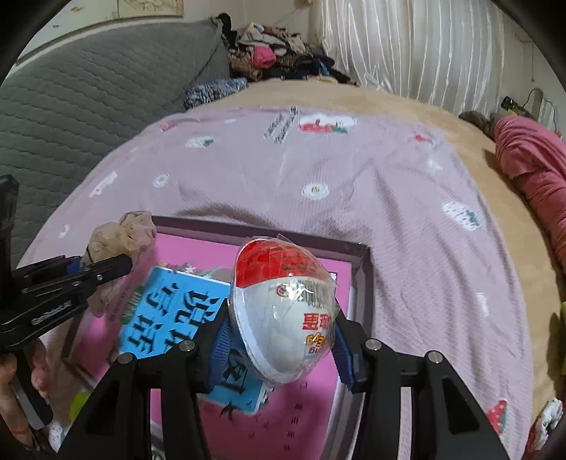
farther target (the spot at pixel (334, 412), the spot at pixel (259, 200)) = spot at pixel (259, 200)
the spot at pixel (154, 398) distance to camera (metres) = 0.141
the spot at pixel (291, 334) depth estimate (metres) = 0.084
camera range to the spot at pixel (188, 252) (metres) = 0.245
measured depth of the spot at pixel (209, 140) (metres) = 0.431
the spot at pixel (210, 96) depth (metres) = 0.816
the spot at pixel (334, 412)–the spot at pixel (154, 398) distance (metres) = 0.163
